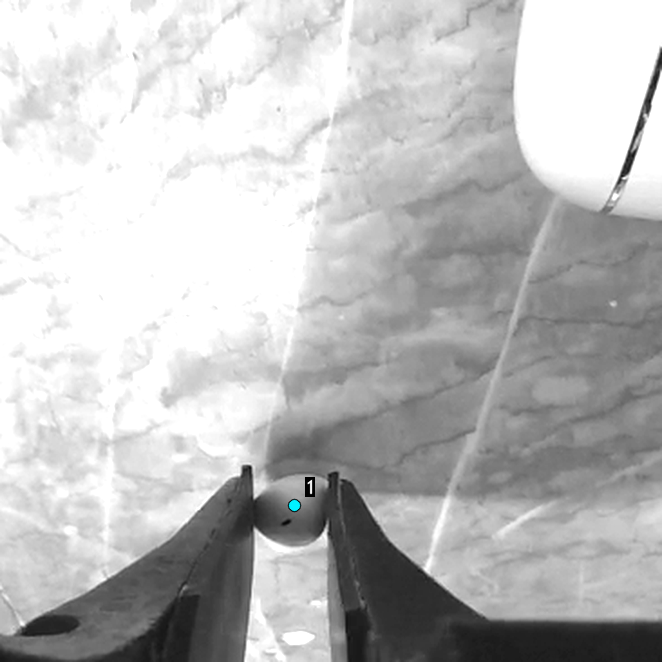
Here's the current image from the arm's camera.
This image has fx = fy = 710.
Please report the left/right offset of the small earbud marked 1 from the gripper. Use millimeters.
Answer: 1 mm to the right
